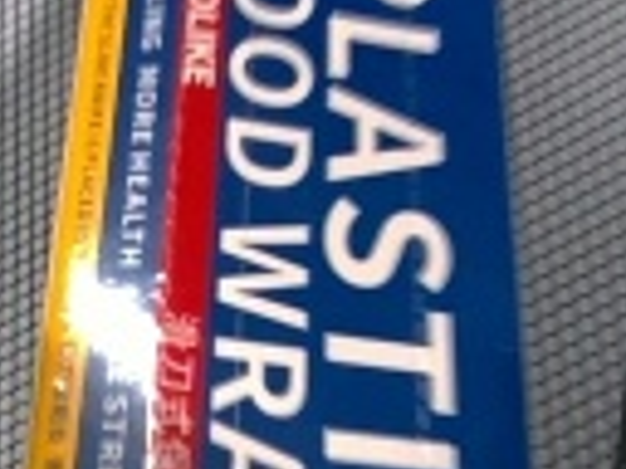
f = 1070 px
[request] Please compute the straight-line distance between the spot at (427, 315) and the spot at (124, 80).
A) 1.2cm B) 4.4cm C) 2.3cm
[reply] B
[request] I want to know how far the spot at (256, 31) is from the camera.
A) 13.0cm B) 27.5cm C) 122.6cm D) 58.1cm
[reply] A
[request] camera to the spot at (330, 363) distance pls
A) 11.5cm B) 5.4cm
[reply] A
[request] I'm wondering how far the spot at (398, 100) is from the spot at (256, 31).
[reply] 1.9cm.
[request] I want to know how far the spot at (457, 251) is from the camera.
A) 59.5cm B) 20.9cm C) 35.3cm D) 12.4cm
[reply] D
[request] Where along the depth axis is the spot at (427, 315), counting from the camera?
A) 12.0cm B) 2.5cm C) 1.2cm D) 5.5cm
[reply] A
